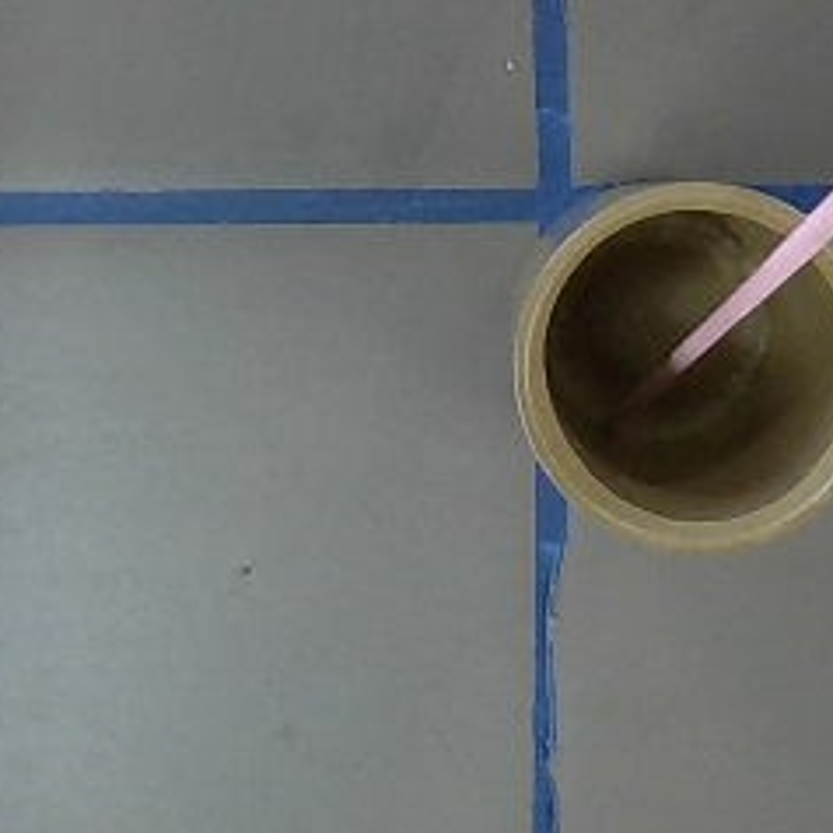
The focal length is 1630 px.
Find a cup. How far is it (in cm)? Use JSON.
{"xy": [722, 463], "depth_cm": 43.5}
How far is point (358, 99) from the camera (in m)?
0.473
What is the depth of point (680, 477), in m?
0.430
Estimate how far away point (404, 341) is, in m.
0.484
